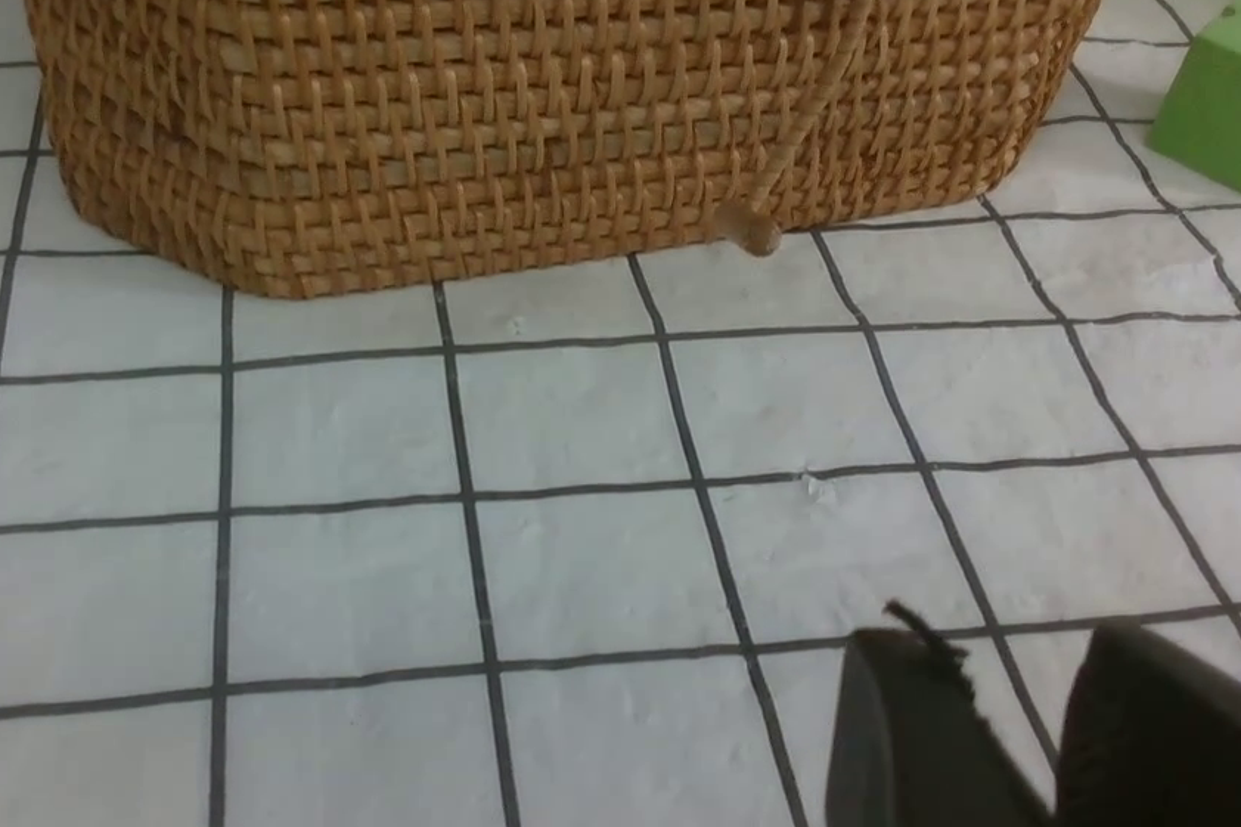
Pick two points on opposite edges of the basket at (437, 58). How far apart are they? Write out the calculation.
Physical size ≈ 23.7 cm
Edge pixels: (42, 67), (1066, 67)
Size in the image = 1066 − 42 = 1024 px
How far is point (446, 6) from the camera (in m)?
0.260
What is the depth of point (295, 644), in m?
0.239
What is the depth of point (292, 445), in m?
0.272
